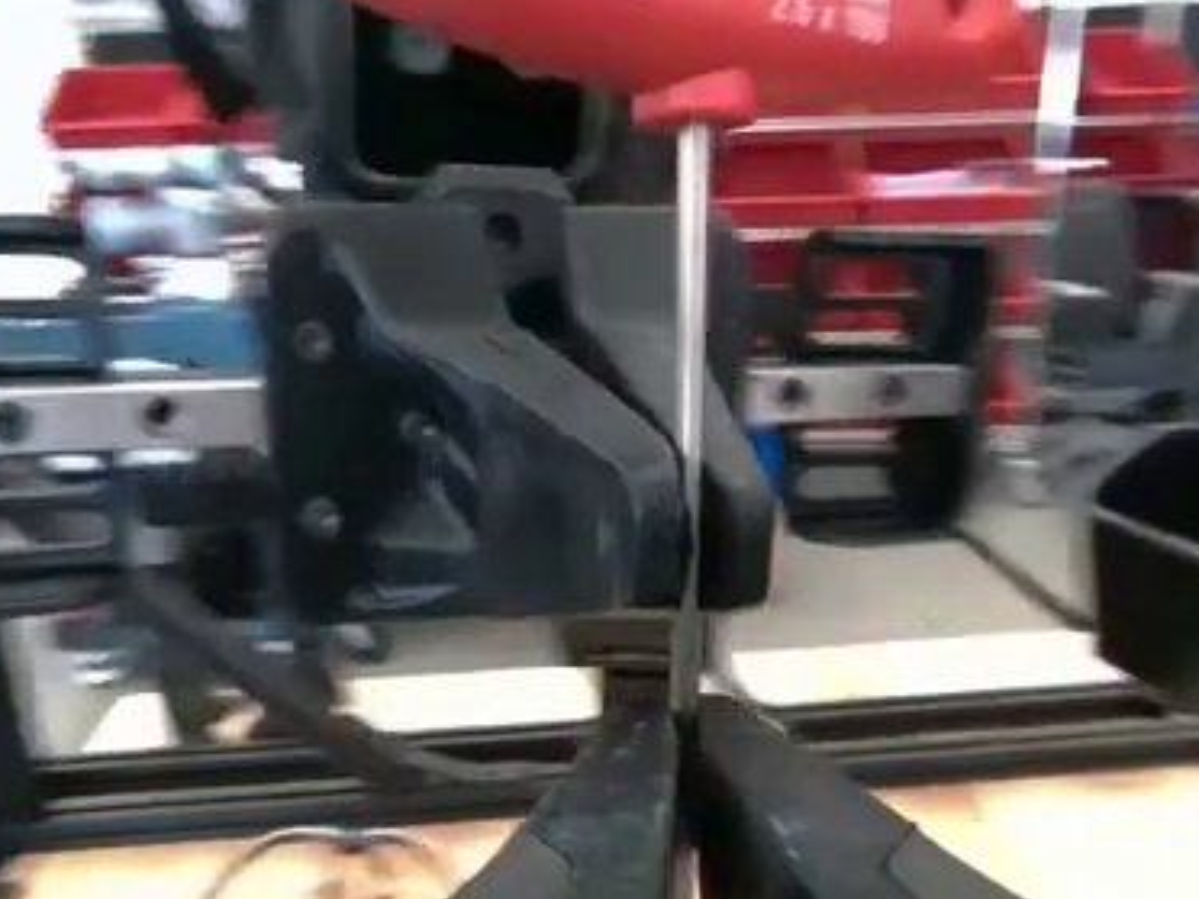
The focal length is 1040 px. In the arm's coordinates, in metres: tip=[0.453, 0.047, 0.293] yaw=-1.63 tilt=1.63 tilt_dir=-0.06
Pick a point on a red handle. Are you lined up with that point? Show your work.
Red handle: at (675, 37)
Going straight down, the gripper lands at: (680, 733)
Gap right in the image ≈ 0.002 m
Gap up in the image ≈ 0.000 m
Image right, in the arm's axes = (cos(yaw), sin(yaw)) = (cos(-1.63), sin(-1.63)) = (-0.059, -0.998)
Image up, in the arm's axes = (-sin(yaw), cos(yaw)) = (0.998, -0.059)
Move = gap right · image right + gap up · image up = 0.002 · (-0.059, -0.998) + 0.000 · (0.998, -0.059) = (0.000, -0.002) m
Goal = tip + move = (0.453, 0.047) + (0.000, -0.002) = (0.453, 0.045) m
Distance to move = √(0.000² + (-0.002)²) = 0.002 m
Lined up (within 0.02 m)? 0.002 < 0.02, so yes
